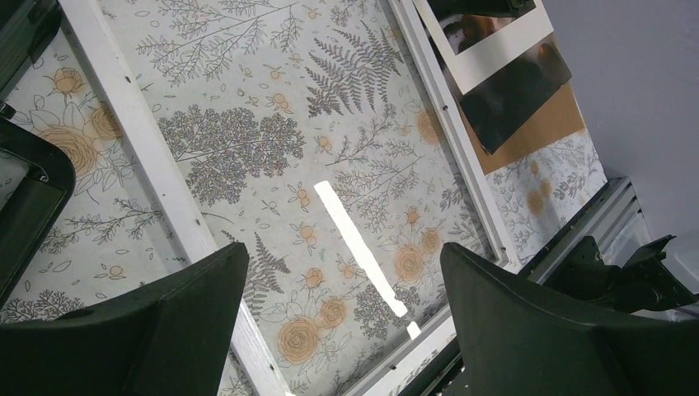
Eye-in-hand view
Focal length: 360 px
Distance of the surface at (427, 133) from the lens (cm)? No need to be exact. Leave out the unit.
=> 44
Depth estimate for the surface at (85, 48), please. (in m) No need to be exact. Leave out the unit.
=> 0.25
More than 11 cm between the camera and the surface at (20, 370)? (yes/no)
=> No
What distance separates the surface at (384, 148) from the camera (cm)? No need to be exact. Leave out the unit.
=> 40
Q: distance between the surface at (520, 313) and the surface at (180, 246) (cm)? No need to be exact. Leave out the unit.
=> 25
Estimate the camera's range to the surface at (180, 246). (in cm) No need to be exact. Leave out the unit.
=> 27
